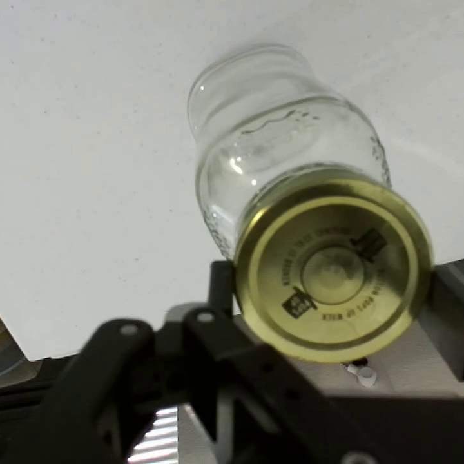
> Quick check: the gold lid wider than 1.3 in?
a. Yes
b. No
a
> depth from camera for the gold lid
a. 12.8 in
b. 2.8 in
c. 6.0 in
c
